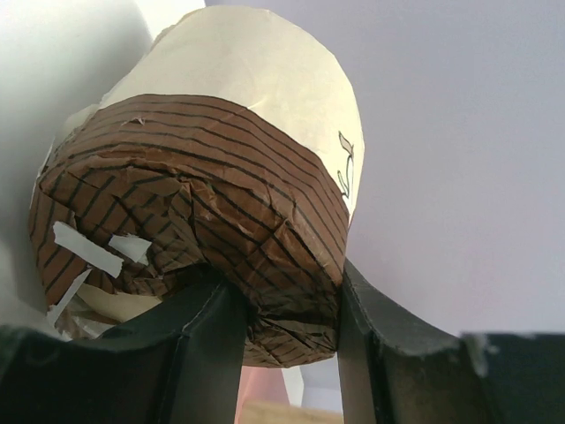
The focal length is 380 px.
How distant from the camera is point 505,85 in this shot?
0.830 ft

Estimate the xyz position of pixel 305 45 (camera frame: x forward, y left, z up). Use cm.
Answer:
(15.1, -0.9, 6.6)

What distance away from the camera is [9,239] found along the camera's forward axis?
0.399 feet

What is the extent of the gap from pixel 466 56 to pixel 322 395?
0.806 m

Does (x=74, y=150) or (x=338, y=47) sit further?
(x=338, y=47)

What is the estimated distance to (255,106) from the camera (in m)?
0.116

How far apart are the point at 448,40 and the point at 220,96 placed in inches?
7.60

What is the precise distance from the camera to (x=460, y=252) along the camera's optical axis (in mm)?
402

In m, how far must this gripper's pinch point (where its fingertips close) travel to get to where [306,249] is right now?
0.048

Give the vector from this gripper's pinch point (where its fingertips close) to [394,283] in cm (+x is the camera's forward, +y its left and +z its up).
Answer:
(32.7, -13.9, -7.2)

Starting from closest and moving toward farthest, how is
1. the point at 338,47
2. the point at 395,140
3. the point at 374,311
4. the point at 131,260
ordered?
the point at 374,311 < the point at 131,260 < the point at 338,47 < the point at 395,140

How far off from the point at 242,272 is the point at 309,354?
0.145 feet

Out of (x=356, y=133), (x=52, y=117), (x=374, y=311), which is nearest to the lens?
(x=374, y=311)

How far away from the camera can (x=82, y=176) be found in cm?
9.8

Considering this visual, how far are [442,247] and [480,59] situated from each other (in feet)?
0.702

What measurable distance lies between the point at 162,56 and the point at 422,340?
0.118 metres

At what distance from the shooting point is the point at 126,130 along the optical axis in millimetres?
102

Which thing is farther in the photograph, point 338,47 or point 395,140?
point 395,140

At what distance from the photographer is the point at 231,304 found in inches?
4.29

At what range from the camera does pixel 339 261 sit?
114mm

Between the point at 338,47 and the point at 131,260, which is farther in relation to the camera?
the point at 338,47

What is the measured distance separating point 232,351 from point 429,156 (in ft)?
0.849

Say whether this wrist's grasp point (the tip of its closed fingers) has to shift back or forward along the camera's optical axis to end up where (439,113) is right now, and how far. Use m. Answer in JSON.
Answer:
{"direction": "forward", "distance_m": 0.131}

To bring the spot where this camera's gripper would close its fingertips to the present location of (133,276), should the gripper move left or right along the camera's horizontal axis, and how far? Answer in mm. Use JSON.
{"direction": "left", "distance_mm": 48}

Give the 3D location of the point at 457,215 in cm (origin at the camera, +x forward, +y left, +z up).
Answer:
(35.9, -16.9, -0.3)

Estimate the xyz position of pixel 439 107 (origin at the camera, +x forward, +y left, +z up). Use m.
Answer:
(0.277, -0.116, 0.077)

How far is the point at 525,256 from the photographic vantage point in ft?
1.255
